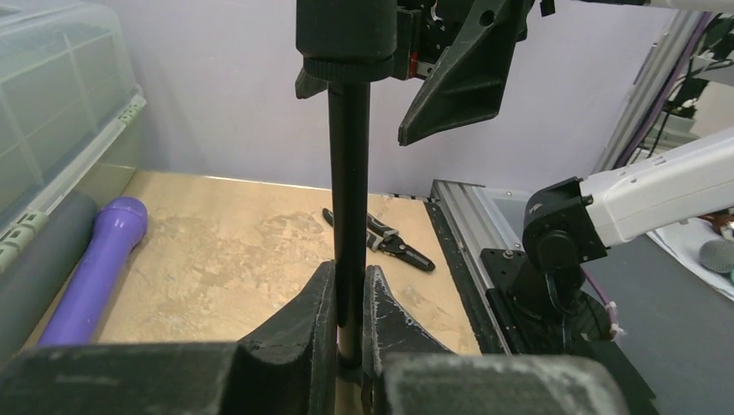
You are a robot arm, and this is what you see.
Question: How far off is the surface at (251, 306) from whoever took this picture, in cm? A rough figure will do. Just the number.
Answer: 38

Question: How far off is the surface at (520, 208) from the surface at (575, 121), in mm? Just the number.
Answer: 177

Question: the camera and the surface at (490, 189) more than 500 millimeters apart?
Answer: yes

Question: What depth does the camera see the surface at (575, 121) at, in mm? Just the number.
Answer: 644

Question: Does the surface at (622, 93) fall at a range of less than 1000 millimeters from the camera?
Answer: yes

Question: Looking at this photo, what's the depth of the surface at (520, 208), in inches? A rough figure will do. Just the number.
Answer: 26

